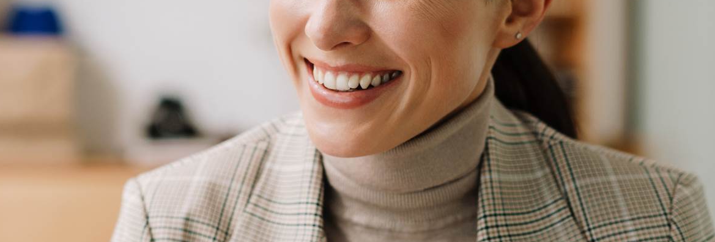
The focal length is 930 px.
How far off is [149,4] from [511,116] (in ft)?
8.35

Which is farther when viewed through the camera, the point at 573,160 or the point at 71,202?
the point at 71,202

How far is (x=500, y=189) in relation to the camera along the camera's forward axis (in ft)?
3.56

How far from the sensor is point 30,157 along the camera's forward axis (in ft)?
10.2

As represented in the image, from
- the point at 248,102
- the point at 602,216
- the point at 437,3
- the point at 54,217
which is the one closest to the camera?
the point at 437,3

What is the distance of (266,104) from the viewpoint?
11.9 feet

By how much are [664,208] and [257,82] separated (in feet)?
8.65

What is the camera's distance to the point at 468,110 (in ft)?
3.48

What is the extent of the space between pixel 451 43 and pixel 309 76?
0.15 m

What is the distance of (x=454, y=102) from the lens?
99 cm

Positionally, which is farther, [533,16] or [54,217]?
[54,217]

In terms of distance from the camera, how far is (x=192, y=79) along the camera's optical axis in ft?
11.6

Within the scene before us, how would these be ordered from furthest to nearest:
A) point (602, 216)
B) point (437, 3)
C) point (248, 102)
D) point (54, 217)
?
point (248, 102) > point (54, 217) > point (602, 216) > point (437, 3)

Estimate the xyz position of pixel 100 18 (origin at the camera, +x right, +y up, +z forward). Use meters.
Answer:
(-0.98, 0.39, 3.47)

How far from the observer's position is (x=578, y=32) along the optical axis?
3.57 m

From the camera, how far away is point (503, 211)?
108 cm

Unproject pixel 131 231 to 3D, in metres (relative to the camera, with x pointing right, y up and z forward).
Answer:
(-0.26, -0.13, 1.06)

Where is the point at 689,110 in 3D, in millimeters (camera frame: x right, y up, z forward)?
(1102, 34, 3150)

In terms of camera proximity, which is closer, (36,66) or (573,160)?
(573,160)

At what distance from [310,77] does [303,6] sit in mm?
82

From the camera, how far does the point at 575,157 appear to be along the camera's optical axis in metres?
1.14

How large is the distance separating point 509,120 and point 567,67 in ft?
8.52

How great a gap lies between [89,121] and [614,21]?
1990 millimetres
